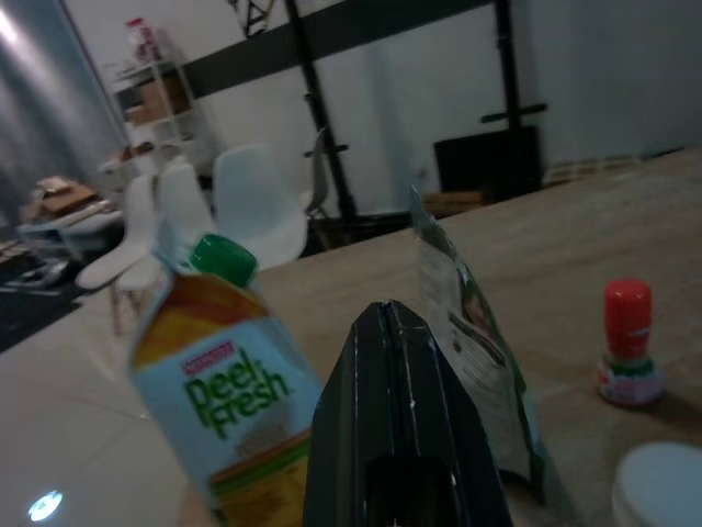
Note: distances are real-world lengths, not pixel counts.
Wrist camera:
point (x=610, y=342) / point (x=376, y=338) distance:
0.284 metres
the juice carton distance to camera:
0.182 metres
